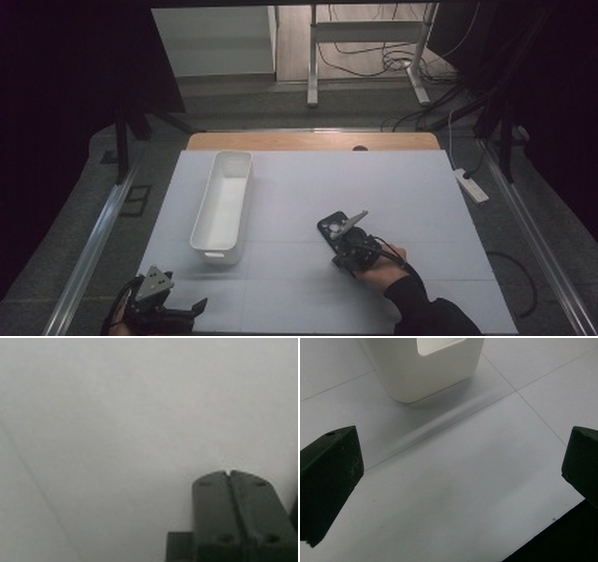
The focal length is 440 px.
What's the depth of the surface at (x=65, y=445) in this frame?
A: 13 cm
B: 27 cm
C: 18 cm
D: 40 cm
A
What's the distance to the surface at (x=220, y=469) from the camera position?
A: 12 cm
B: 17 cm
A
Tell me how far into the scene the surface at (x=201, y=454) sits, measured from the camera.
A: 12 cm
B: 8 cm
A
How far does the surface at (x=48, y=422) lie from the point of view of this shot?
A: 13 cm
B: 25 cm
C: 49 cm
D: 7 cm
A
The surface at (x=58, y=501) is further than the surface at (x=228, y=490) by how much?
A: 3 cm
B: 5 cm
A
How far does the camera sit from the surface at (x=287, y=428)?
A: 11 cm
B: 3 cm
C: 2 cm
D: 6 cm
A
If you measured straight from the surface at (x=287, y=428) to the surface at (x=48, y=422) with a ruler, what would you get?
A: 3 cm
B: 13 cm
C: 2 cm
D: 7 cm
D
